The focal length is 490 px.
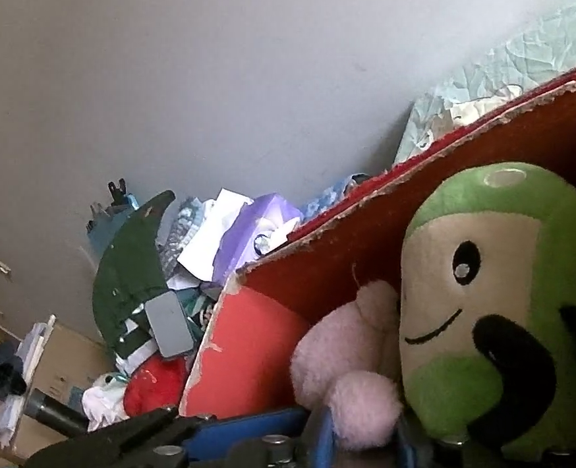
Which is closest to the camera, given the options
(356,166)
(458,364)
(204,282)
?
(458,364)

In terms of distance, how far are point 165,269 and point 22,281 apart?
1189mm

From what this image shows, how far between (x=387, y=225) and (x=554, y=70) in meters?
0.294

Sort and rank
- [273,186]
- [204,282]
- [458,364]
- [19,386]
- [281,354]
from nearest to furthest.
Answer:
[458,364]
[281,354]
[204,282]
[273,186]
[19,386]

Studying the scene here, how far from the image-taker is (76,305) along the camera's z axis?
1542 mm

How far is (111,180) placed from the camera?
3.137 feet

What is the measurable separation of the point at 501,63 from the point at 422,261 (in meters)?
0.420

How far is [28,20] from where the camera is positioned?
0.694m

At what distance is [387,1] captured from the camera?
527mm

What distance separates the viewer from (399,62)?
0.583 metres

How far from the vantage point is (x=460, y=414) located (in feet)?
0.372

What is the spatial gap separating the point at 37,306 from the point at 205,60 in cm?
141.7

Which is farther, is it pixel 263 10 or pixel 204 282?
pixel 204 282

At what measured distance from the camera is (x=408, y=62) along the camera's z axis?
579 mm

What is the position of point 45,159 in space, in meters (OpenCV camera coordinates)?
(-0.530, -0.173, 0.971)

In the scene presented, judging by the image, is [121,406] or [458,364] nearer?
[458,364]

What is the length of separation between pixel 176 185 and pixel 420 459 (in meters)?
0.862

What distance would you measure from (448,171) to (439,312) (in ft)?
0.235

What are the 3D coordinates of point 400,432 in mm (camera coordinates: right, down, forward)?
(29, 53, 122)

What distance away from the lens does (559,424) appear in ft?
0.315

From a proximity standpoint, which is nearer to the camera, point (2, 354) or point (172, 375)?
point (172, 375)

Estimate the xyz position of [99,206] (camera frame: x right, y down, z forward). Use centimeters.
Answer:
(-41.9, -6.9, 103.5)

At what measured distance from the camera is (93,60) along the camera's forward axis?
73.0cm
